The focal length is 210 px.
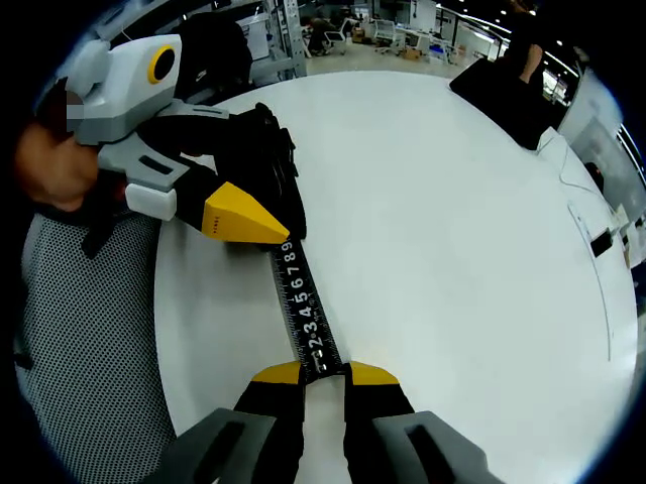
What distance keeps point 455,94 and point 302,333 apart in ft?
1.728

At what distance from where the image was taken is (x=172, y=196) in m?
0.095

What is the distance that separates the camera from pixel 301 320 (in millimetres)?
113

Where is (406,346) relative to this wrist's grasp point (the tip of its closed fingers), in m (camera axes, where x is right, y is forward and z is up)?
(0.051, 0.001, 0.001)

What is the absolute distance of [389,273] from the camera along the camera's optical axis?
149 millimetres

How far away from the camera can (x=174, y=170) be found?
9.9cm

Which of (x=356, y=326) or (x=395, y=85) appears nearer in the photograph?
(x=356, y=326)

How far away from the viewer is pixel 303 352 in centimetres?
10.7

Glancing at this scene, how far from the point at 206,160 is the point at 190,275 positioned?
0.550 feet

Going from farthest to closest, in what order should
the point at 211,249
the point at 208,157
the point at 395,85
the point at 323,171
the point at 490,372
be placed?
1. the point at 395,85
2. the point at 208,157
3. the point at 323,171
4. the point at 211,249
5. the point at 490,372

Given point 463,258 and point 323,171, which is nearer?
point 463,258

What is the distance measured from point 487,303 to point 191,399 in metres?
0.247

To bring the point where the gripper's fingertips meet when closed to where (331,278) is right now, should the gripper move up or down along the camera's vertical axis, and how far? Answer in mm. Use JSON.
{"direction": "up", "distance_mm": 46}

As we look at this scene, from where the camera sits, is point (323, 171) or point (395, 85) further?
point (395, 85)

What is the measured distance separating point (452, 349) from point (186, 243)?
241 mm

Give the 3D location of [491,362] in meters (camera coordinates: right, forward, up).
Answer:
(0.129, 0.113, -0.083)

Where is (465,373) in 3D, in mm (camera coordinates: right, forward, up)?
(103, 113, -86)

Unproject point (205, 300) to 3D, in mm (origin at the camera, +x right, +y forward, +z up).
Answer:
(-94, 148, -36)

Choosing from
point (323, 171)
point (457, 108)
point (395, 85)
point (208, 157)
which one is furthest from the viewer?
point (395, 85)

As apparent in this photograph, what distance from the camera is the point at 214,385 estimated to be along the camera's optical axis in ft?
0.395

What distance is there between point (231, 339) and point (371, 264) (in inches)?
4.56

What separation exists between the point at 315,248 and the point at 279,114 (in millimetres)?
226

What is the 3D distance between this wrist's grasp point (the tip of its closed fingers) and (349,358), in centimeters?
1.3

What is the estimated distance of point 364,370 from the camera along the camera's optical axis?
0.307ft

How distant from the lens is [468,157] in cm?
20.1

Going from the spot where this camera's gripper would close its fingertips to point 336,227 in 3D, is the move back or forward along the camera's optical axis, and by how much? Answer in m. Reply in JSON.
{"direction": "forward", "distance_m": 0.041}

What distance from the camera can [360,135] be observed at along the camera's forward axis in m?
0.216
